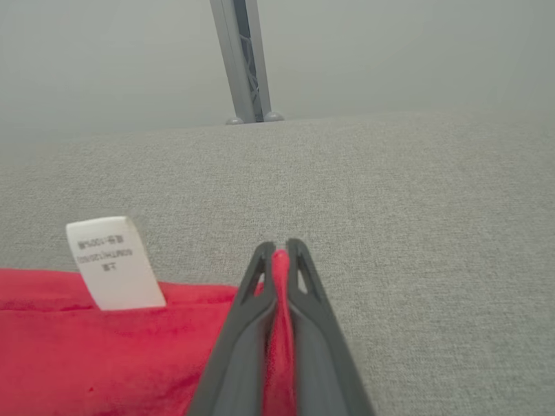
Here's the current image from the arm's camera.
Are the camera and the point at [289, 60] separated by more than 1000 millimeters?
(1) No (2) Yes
1
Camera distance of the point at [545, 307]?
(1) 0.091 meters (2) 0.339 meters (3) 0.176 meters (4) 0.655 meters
3
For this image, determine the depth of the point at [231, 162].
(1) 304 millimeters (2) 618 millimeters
1
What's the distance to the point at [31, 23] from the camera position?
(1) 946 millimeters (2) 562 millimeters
2
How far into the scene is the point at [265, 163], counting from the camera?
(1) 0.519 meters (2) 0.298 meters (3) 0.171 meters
2
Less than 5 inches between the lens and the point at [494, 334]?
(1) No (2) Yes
1
